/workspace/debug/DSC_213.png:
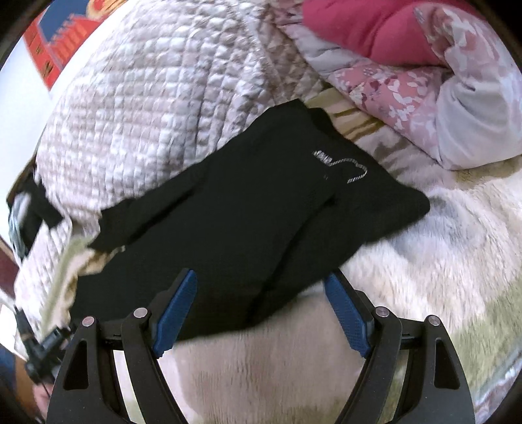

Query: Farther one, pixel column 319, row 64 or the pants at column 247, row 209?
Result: pixel column 319, row 64
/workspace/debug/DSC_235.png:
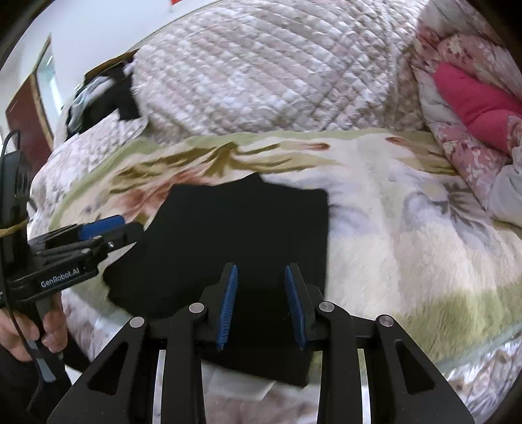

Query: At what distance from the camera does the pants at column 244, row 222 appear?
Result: 21.1 cm
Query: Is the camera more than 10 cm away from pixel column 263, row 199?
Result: yes
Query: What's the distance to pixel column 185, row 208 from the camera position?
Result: 23.4 cm
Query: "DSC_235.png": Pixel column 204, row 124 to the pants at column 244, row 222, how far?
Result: 45.5 cm
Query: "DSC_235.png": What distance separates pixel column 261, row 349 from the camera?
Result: 12.1 cm
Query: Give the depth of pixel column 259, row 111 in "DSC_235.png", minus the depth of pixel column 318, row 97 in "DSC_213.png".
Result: 13.5 cm
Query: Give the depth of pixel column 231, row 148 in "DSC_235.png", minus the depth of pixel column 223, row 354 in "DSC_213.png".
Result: 31.4 cm
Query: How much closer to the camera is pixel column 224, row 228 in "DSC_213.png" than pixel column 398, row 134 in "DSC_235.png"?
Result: 14.7 cm
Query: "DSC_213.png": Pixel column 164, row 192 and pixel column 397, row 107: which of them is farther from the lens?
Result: pixel column 164, row 192
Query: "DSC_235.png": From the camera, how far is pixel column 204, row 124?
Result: 53.2 cm
